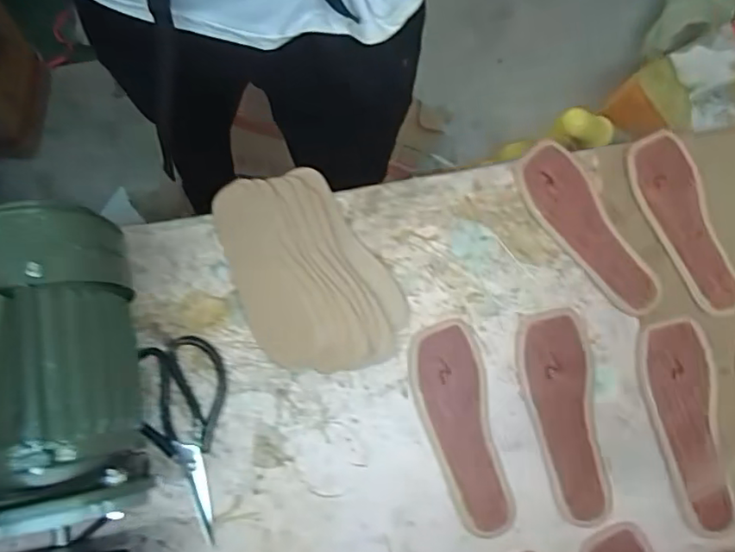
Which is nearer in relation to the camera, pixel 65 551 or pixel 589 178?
pixel 65 551

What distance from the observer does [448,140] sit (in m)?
1.356

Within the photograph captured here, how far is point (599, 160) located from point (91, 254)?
0.517m

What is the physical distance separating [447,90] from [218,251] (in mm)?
959

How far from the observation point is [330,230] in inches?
22.93

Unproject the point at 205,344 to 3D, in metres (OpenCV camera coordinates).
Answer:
(-0.163, 0.069, 0.565)

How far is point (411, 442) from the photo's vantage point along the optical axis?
56.4 cm

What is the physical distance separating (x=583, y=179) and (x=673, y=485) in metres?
0.305

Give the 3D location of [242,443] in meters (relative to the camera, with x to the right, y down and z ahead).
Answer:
(-0.121, 0.162, 0.550)

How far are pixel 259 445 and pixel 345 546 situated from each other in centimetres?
12.1

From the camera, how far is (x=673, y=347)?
598mm

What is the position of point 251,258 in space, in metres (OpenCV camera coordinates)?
(-0.118, -0.018, 0.576)

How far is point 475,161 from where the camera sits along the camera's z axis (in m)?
1.358

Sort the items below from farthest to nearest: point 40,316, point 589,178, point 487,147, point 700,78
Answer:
point 487,147, point 700,78, point 589,178, point 40,316

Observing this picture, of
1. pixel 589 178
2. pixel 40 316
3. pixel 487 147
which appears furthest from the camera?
pixel 487 147

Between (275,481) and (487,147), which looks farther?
(487,147)

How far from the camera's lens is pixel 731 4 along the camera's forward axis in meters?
1.263

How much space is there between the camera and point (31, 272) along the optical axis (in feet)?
1.320

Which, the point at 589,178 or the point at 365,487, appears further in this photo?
the point at 589,178

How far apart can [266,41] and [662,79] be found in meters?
0.805

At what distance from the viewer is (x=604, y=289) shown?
0.610m

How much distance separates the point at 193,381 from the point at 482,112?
41.98 inches

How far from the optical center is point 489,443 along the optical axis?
561 millimetres
